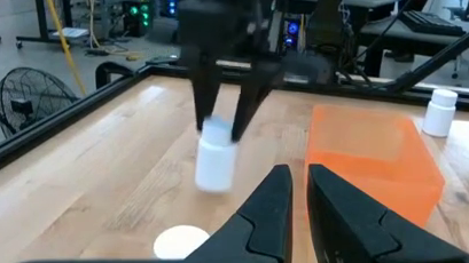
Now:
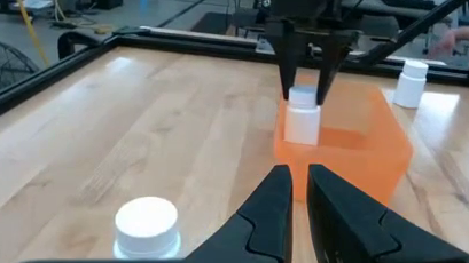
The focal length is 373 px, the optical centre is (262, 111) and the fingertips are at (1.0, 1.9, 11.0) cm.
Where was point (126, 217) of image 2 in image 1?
[162, 244]
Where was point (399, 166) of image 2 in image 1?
[430, 197]
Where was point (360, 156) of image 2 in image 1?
[390, 185]
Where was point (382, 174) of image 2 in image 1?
[413, 205]
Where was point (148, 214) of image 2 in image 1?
[184, 242]
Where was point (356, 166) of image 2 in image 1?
[386, 196]
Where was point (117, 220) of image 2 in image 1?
[155, 247]
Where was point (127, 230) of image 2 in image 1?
[162, 255]
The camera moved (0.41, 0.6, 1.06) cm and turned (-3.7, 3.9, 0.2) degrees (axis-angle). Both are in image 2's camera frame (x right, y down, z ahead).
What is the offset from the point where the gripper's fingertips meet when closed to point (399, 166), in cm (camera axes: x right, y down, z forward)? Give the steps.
Match in image 1: (430, 197)
Lens distortion: small
Corrected for the turn = (430, 197) rotated by (3.7, -3.9, -0.2) degrees = (399, 169)
Parallax in y = 169 - 166 = 3 px, too small to triangulate
Estimated depth ~ 32.9 cm
Right of the camera = (x - centre x) * depth / focal length = (399 - 262) * 32.9 / 373 = 12.1 cm
Down from the camera = (y - centre y) * depth / focal length = (166 - 111) * 32.9 / 373 = 4.9 cm
Offset = (right, down, depth) - fingertips = (12.1, 4.9, 32.9) - (1.0, 1.9, 11.0) = (11.1, 3.0, 21.9) cm
Would the fingertips close on that exact spot? no
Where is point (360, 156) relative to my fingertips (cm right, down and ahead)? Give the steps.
Match in image 1: (390, 185)
Lens distortion: small
Corrected for the turn = (390, 185) rotated by (3.7, -3.9, -0.2) degrees = (361, 159)
Parallax in y = 159 - 156 = 3 px, too small to triangulate
Estimated depth ~ 32.2 cm
Right of the camera = (x - centre x) * depth / focal length = (360 - 262) * 32.2 / 373 = 8.5 cm
Down from the camera = (y - centre y) * depth / focal length = (156 - 111) * 32.2 / 373 = 3.9 cm
Offset = (right, down, depth) - fingertips = (8.5, 3.9, 32.2) - (1.0, 1.9, 11.0) = (7.5, 2.0, 21.2) cm
Would the fingertips close on that exact spot? no
